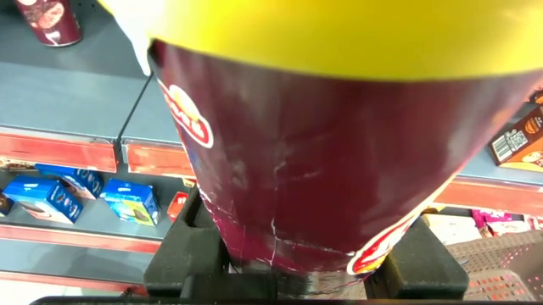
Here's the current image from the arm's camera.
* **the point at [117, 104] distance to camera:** 41.5 cm
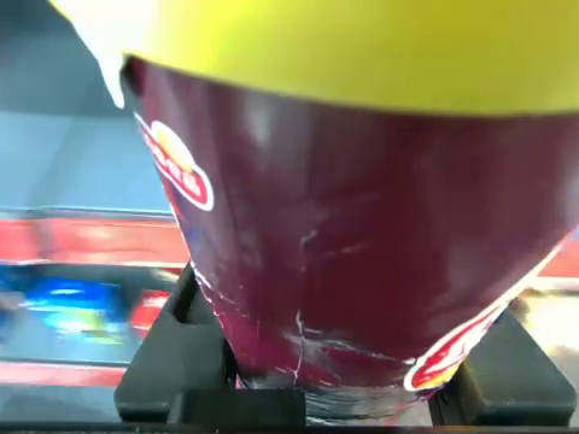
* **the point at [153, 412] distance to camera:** 7.0 cm
